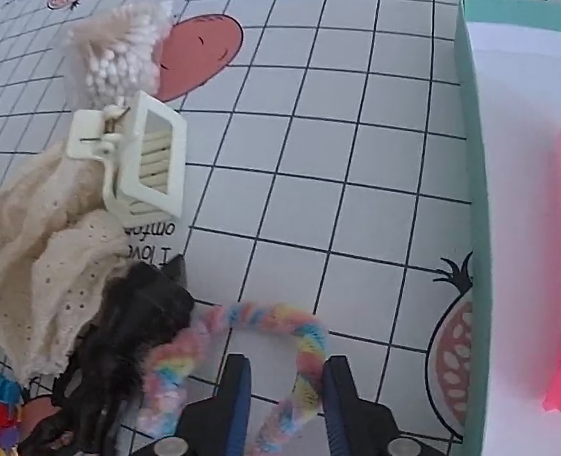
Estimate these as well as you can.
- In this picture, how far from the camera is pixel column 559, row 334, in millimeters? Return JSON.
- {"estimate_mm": 126}
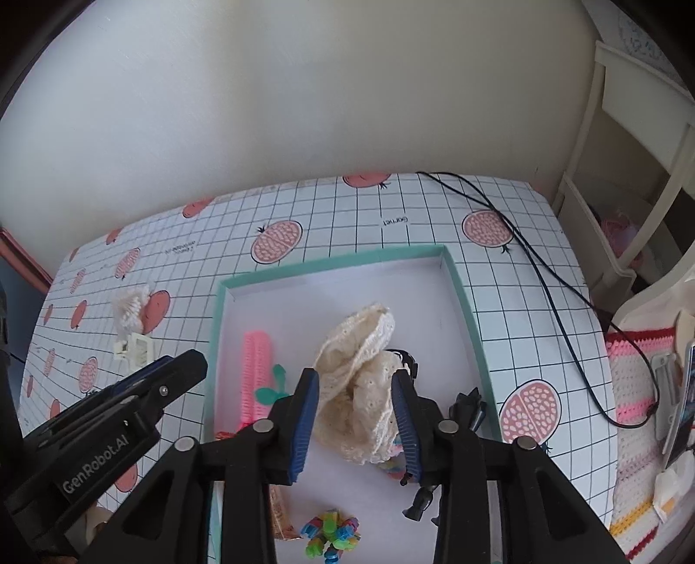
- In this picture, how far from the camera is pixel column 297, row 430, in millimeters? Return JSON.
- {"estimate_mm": 78}
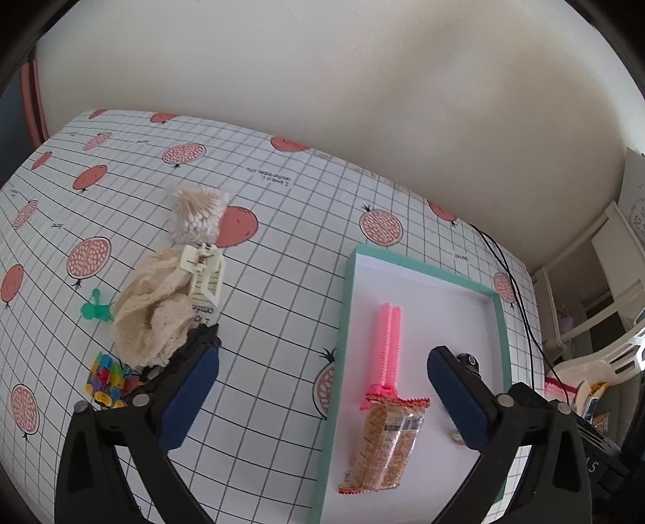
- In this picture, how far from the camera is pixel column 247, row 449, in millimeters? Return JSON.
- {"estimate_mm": 162}
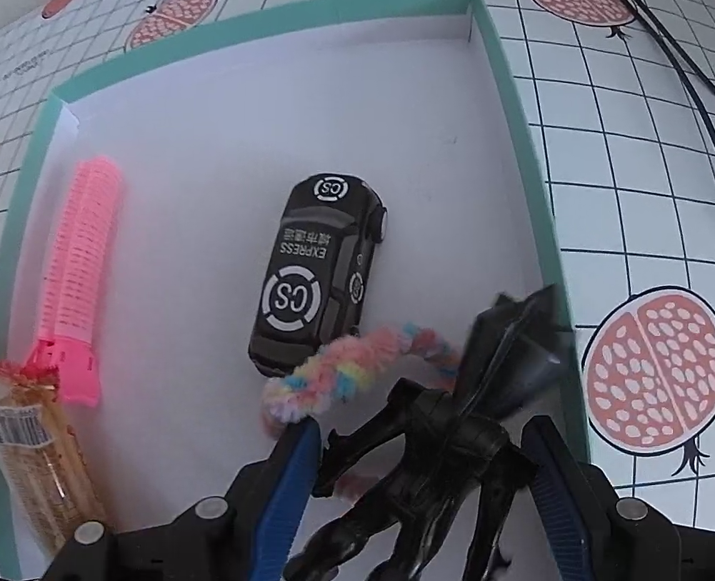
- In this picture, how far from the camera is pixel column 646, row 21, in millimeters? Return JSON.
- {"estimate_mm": 182}
